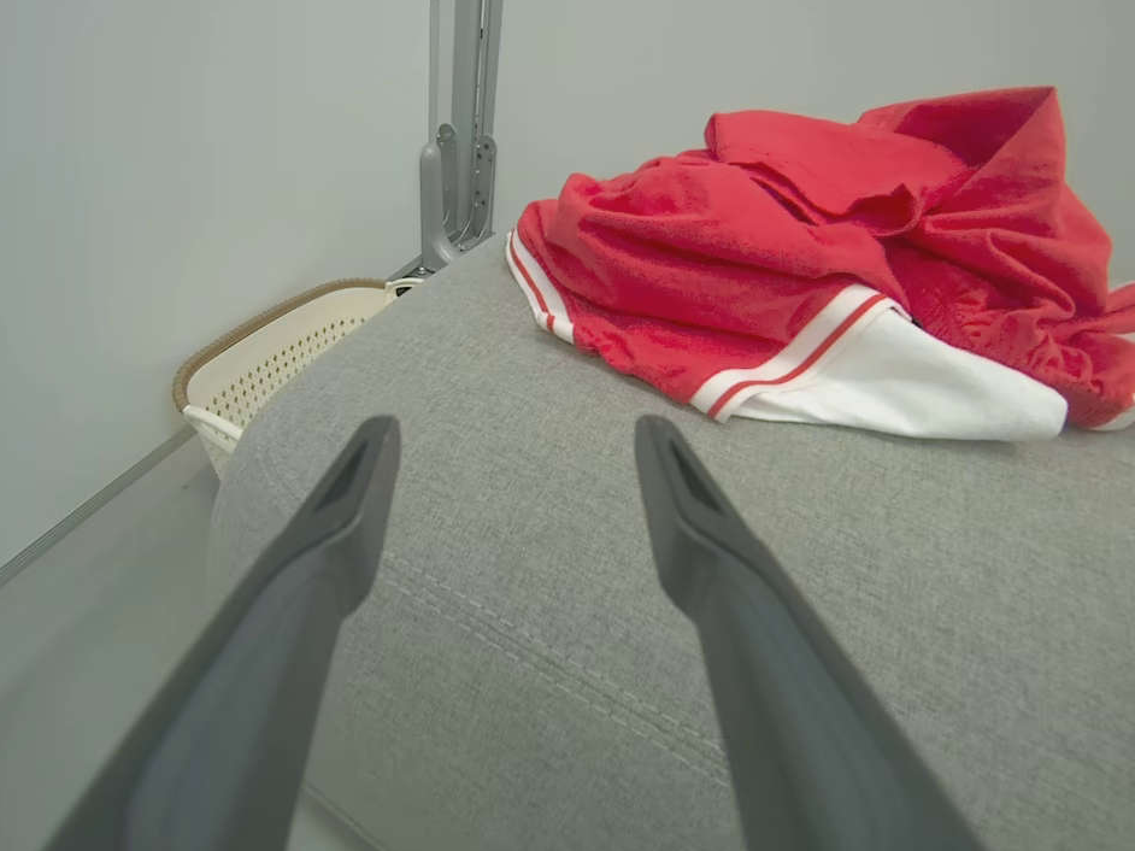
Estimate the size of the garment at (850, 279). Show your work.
Actual size ≈ 26.1 cm
Endpoints: (529, 307), (1110, 257)
Apparent size = √((1110 − 529)² + (307 − 257)²) = 583 px
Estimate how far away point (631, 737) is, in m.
0.180
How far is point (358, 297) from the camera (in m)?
0.745
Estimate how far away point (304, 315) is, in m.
0.694
